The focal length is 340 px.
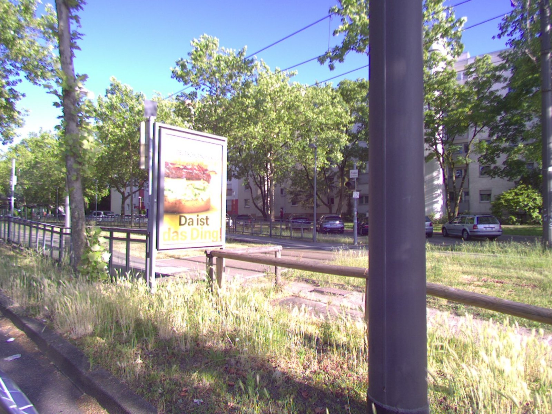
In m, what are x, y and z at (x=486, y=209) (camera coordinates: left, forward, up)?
(-23.09, 38.04, -0.30)

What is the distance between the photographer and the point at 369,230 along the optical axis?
77.4ft

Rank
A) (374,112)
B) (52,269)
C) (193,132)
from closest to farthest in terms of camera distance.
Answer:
(374,112), (193,132), (52,269)

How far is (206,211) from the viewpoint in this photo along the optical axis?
19.3 feet

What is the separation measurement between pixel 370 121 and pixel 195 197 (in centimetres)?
420

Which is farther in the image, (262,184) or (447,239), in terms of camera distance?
(262,184)

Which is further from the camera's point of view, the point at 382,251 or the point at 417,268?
the point at 382,251

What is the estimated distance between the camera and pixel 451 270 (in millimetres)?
8533

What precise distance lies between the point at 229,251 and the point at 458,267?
6.47 metres

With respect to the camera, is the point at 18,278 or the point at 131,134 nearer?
the point at 18,278

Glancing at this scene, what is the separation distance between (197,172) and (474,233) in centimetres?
1849

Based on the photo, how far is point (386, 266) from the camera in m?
8.47

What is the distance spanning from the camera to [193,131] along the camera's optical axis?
5769 millimetres

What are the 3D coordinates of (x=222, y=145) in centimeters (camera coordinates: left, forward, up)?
(98, 624, 110)

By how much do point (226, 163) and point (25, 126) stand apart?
24.8 m

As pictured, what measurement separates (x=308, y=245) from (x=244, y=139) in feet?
56.4

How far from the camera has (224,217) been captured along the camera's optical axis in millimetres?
6203

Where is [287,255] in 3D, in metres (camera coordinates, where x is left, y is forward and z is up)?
(-0.38, 11.91, -1.62)

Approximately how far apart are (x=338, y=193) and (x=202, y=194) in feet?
125

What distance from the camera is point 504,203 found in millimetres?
32811

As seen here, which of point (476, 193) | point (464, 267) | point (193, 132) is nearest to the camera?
point (193, 132)

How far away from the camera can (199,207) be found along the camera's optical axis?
5864 mm

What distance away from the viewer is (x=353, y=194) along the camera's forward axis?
4253cm
